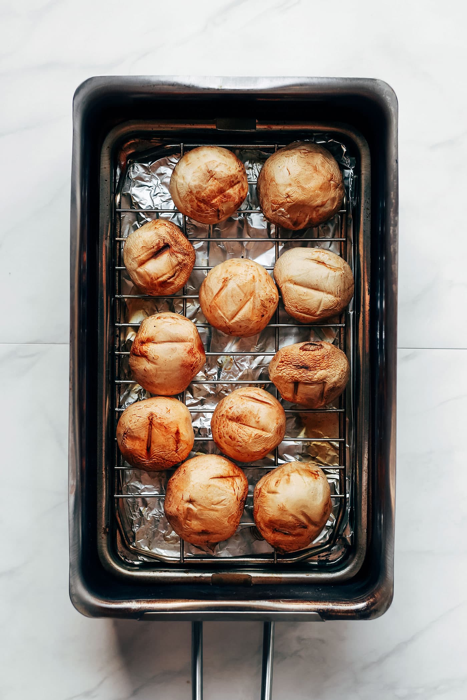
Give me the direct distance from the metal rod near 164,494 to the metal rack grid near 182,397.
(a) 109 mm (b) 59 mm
b

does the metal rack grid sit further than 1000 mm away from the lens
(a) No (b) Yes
a

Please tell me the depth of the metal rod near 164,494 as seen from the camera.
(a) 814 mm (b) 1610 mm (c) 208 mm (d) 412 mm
d

